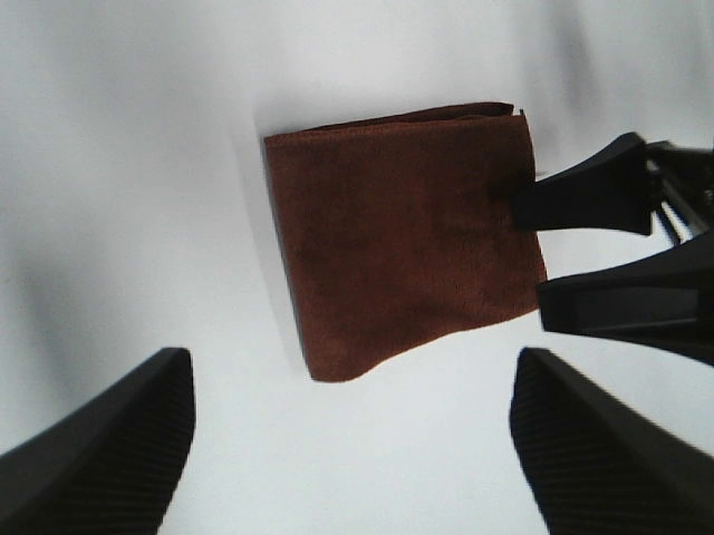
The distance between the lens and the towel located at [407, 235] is 30.2 centimeters.
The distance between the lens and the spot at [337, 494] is 31.7 centimeters.
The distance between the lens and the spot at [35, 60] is 23.5 centimeters.
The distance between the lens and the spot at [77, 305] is 25.2 centimeters.
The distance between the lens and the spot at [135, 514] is 9.1 centimeters.
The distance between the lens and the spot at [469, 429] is 35.3 centimeters.
